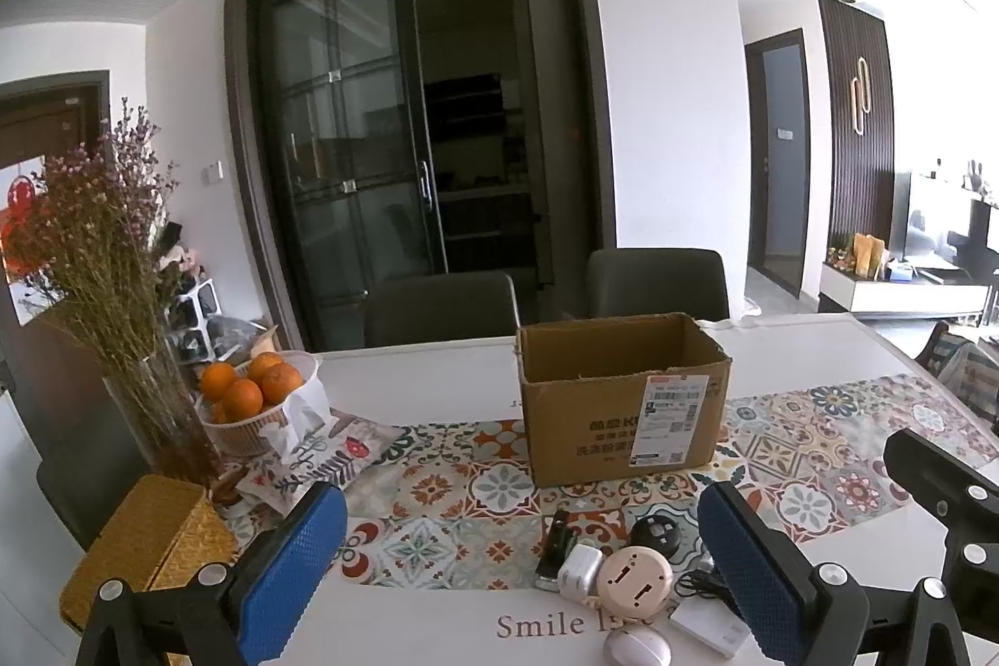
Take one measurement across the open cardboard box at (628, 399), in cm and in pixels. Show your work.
True span ≈ 20.9 cm
Edges: (620, 317), (636, 477)
Span in the image = √((636 - 620)² + (477 - 317)²) = 161 px
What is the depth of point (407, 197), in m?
1.646
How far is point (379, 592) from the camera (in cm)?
38.7
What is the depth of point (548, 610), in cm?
36.1
